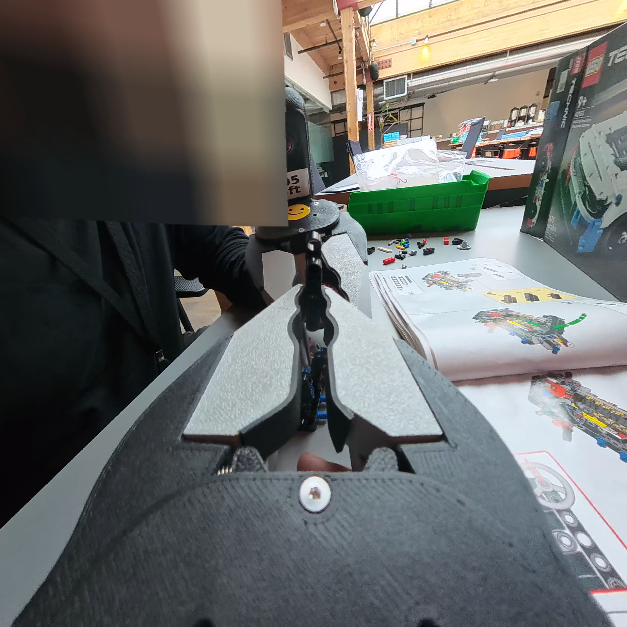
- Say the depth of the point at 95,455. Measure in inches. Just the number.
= 8.2
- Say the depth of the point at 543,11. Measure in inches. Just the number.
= 192.4
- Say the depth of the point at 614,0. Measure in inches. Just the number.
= 179.7
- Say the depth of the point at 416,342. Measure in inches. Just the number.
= 9.5
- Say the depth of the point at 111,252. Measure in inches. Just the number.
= 11.1
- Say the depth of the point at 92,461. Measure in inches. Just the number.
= 8.0
